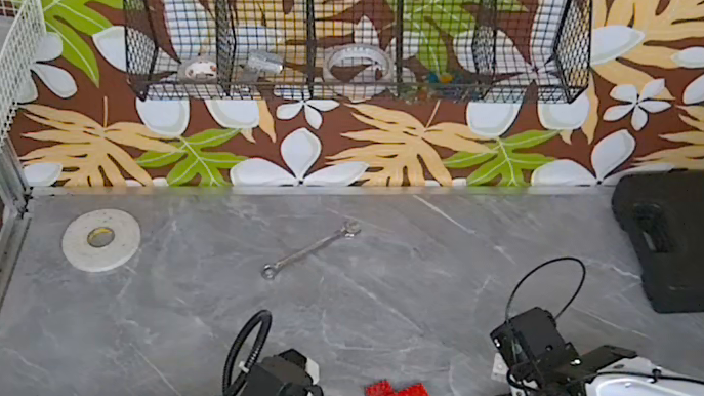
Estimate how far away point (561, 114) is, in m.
1.16
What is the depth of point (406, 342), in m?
1.05
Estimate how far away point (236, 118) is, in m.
1.17
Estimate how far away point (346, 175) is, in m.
1.26
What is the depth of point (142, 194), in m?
1.26
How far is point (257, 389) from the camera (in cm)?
72.5
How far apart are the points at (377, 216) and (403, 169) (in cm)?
10.1
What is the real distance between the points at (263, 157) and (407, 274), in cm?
30.6
